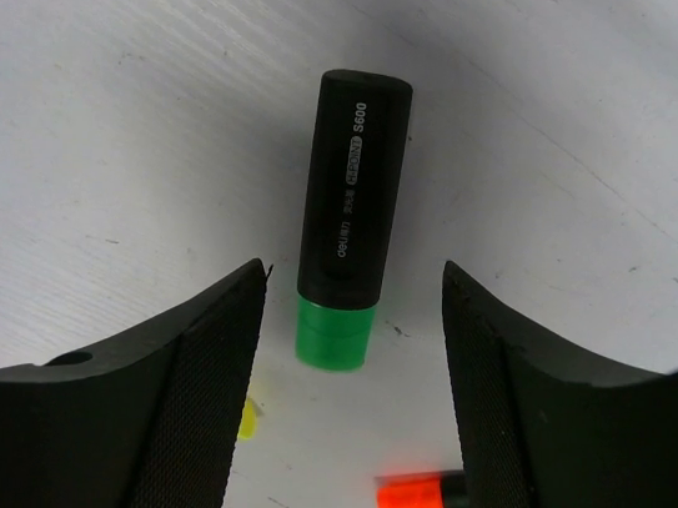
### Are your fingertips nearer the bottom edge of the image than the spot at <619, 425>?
No

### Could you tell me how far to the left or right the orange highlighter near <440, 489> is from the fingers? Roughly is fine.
Right by 4 centimeters

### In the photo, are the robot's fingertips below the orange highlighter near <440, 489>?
No

